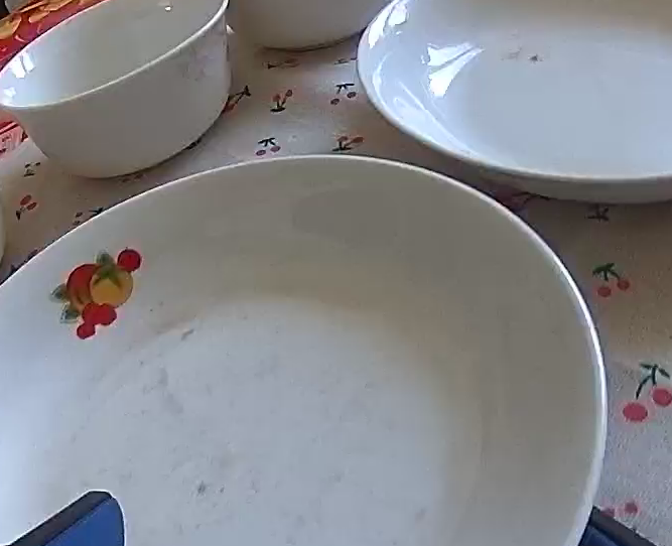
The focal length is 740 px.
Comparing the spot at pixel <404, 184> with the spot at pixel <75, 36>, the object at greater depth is the spot at pixel <75, 36>.
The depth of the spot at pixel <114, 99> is 26 centimeters.
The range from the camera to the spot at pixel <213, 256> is 23 centimeters.
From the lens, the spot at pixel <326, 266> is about 22 centimeters away.
